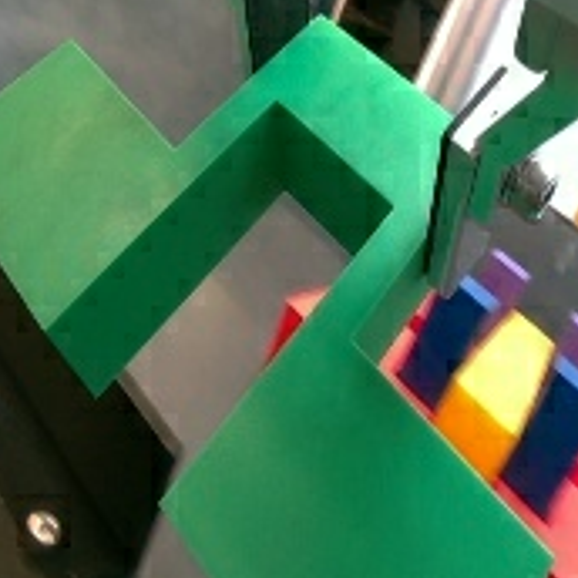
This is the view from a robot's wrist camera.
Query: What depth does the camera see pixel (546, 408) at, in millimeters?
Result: About 268 mm from the camera.
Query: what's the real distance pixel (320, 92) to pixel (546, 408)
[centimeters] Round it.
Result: About 20 cm apart.
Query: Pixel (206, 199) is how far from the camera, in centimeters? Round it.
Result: Close to 14 cm.
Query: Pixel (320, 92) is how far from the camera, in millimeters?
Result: It's about 147 mm away.
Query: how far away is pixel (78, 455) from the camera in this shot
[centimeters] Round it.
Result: The depth is 22 cm.
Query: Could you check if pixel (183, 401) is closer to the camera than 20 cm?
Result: No.
